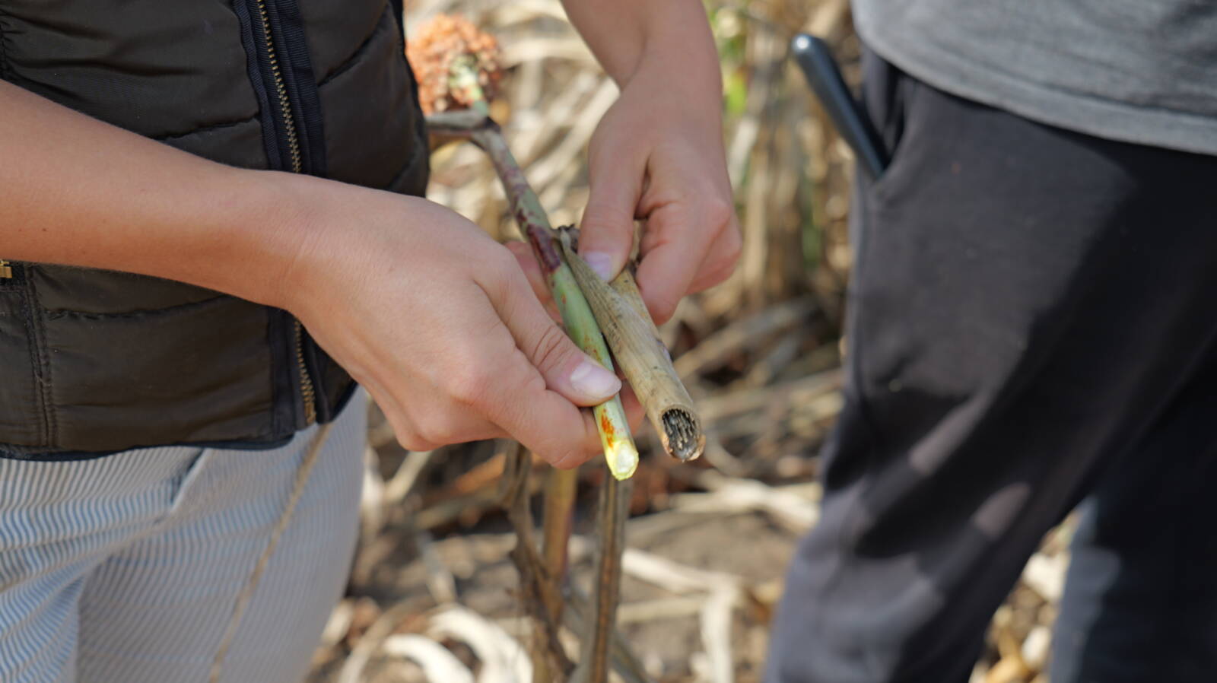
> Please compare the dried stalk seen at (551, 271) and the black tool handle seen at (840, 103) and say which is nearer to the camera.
dried stalk
